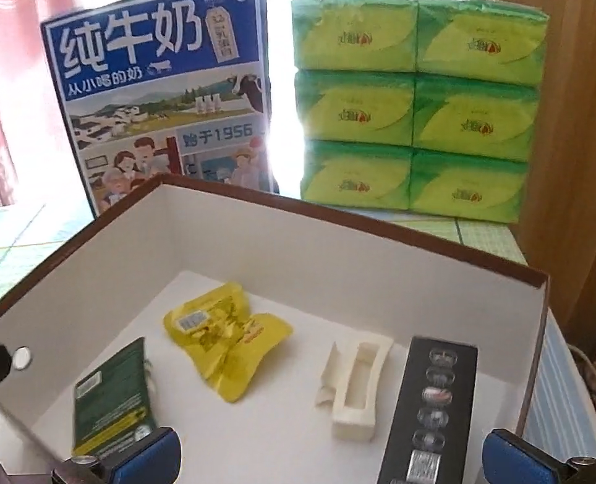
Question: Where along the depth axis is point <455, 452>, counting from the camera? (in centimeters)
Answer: about 21.2 centimeters

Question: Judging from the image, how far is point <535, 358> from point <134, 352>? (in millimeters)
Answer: about 286 millimeters

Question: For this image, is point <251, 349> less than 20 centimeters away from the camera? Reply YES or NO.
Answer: NO

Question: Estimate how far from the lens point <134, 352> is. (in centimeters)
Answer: about 34.0 centimeters

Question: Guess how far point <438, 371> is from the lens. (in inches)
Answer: about 10.1 inches

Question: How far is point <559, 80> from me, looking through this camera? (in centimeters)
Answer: about 52.1 centimeters

